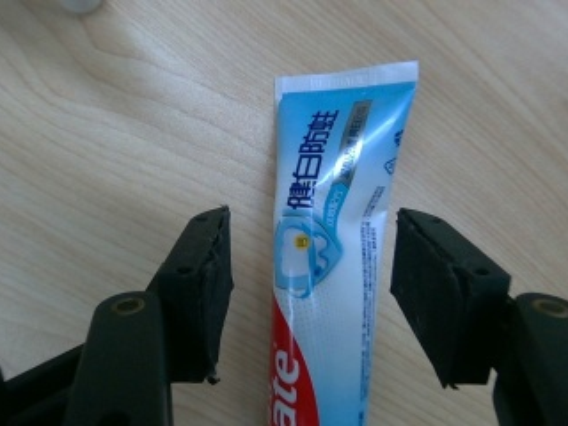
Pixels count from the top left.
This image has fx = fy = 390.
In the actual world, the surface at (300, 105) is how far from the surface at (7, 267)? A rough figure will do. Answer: Approx. 13 cm.
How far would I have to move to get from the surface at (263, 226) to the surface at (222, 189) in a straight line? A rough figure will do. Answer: Approx. 2 cm.
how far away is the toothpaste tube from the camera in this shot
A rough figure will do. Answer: Approx. 14 cm.
